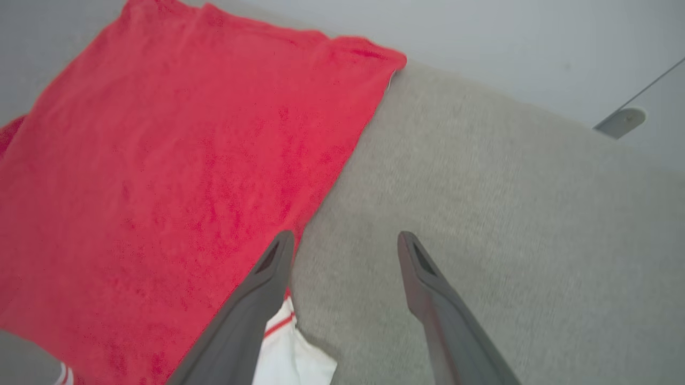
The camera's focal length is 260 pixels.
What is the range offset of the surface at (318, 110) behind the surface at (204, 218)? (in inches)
1.6

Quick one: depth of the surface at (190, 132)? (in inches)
9.4

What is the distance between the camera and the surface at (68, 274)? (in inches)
8.0

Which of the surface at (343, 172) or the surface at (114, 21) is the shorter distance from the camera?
surface at (343, 172)

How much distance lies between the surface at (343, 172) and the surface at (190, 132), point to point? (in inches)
5.7

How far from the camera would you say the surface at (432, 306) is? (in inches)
3.0

